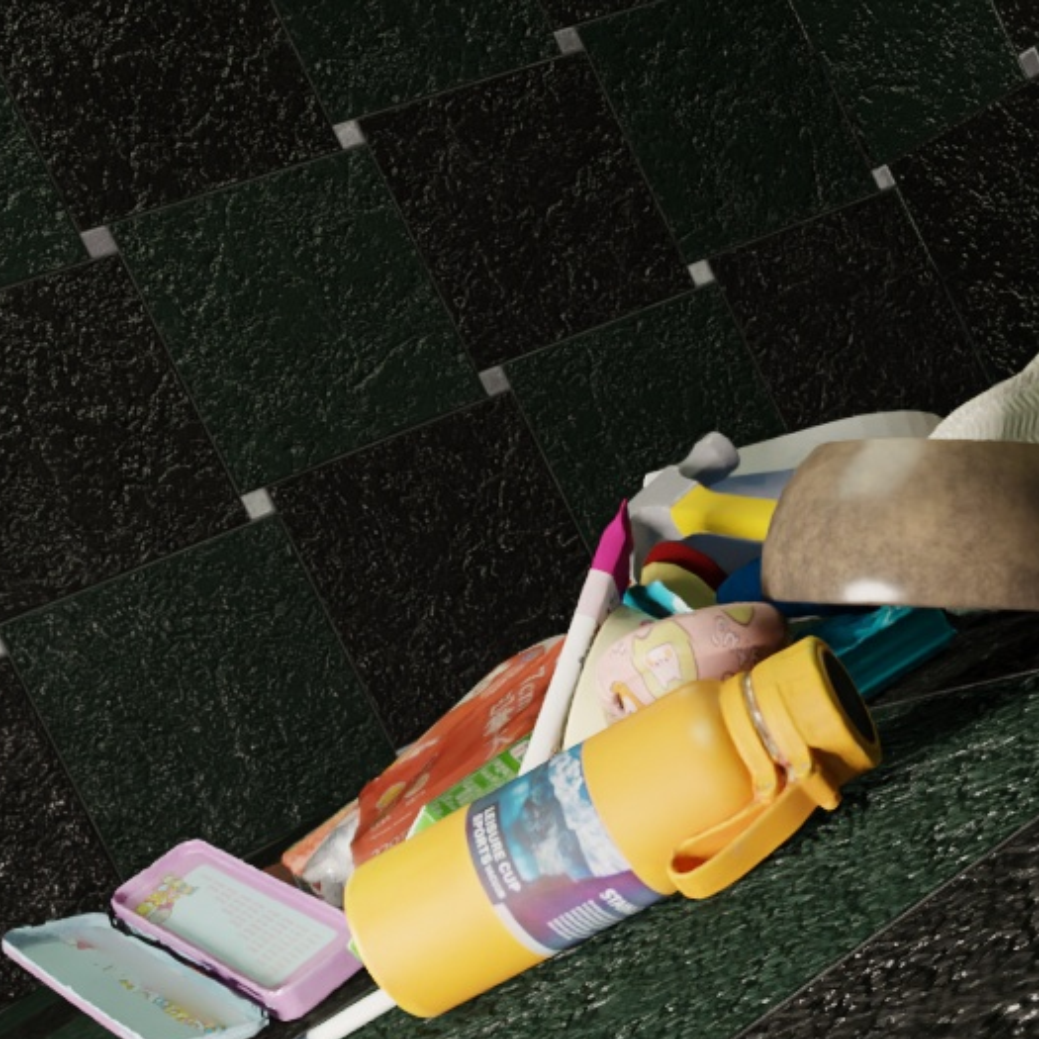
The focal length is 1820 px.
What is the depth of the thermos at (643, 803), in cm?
76.9
